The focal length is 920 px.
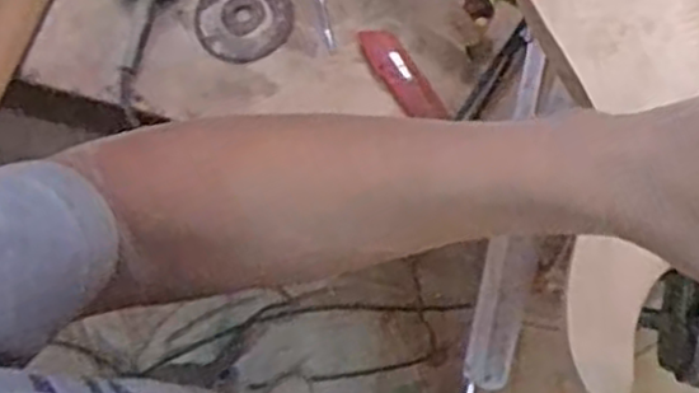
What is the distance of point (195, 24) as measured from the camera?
0.840 m

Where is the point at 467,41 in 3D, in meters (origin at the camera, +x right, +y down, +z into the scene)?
(0.104, -0.137, 0.794)

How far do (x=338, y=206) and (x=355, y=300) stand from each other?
1.109 meters

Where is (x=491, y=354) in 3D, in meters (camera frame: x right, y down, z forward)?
(0.117, 0.129, 0.754)

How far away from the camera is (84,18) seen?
0.848m

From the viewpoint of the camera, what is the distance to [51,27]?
0.853m

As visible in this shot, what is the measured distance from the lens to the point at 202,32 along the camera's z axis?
0.838 m

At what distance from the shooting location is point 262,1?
0.839m

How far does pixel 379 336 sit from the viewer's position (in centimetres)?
144.0

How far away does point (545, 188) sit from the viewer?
1.052 ft

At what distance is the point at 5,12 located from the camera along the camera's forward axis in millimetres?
883

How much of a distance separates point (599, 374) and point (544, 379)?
3.233 ft

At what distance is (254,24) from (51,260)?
0.511m

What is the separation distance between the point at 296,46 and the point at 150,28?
0.437ft

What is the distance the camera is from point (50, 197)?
1.209 feet

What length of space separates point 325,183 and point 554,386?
1.116 meters

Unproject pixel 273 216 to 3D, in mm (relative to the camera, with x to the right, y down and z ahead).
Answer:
(-30, 8, 377)
